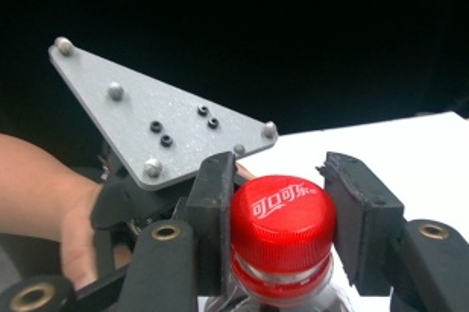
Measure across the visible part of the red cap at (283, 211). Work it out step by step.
Real size ≈ 3.2 cm
Edges: (283, 176), (283, 273)
Size in the image = 273 − 176 = 97 px
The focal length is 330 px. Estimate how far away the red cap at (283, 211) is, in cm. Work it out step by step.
Distance = focal length × real size ÷ size in the image = 330 × 3.2 ÷ 97 = 10.9 cm
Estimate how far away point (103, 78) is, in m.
0.125
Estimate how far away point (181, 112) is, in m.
0.125
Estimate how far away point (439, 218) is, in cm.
37.6
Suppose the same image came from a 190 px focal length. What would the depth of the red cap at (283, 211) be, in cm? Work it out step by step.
Distance = focal length × real size ÷ size in the image = 190 × 3.2 ÷ 97 = 6.3 cm
